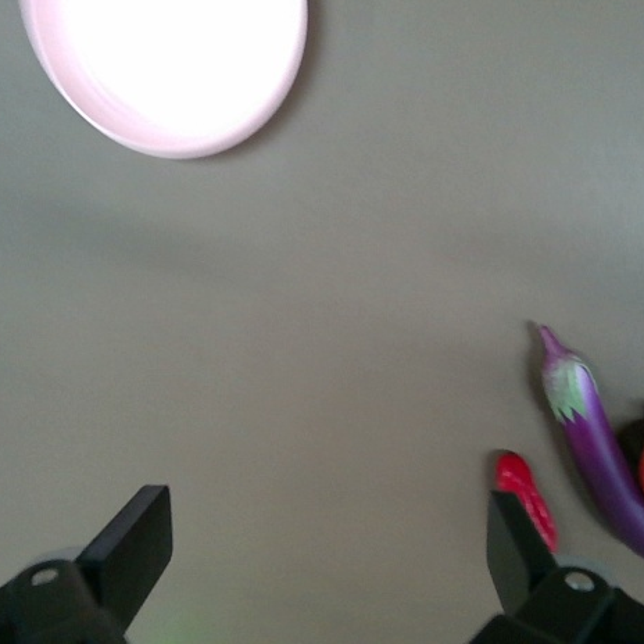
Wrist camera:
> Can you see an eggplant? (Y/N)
Y
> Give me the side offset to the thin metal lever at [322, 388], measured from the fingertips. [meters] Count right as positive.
no thin metal lever visible
